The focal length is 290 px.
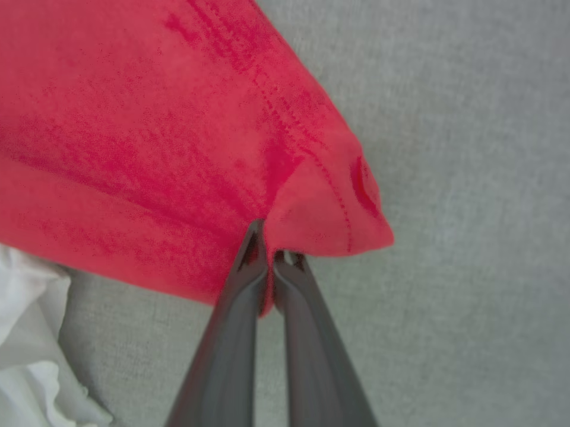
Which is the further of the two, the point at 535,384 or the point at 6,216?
the point at 535,384

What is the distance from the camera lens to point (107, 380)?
13.3cm

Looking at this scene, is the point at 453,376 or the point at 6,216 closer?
the point at 6,216

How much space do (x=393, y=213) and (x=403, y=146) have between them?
0.091ft

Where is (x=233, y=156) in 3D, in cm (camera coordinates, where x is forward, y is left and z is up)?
(12.0, 2.2, 2.4)

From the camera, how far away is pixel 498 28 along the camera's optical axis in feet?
0.406

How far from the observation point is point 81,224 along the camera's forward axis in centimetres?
11.4

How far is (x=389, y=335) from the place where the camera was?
131 mm

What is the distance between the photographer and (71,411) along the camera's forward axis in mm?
132

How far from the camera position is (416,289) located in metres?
0.129

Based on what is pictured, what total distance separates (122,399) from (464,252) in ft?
0.568

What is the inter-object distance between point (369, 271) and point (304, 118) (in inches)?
2.76

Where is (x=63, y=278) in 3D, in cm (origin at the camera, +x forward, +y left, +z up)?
(12.0, 9.8, -2.9)

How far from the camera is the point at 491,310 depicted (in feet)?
0.433

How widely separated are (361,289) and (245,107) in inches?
3.62

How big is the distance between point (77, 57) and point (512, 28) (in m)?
0.187

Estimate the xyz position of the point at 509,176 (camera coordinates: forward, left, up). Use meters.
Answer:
(0.126, -0.095, 0.016)

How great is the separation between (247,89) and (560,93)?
13.6cm

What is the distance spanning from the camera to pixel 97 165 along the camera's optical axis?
121 millimetres

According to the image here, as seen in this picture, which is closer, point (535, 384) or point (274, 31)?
point (274, 31)

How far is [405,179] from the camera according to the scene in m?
0.123
